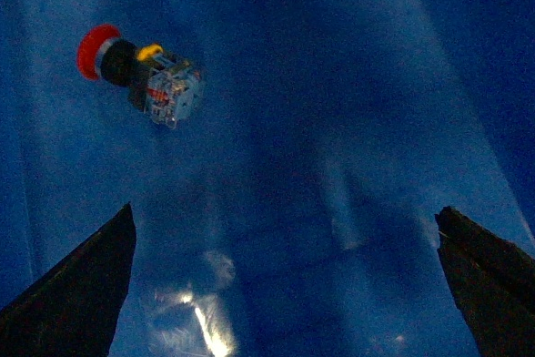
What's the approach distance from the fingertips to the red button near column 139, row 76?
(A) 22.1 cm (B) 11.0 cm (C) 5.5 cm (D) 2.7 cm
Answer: B
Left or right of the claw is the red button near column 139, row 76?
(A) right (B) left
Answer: B
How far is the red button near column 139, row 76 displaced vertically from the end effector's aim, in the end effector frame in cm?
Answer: Up 0.4 cm.
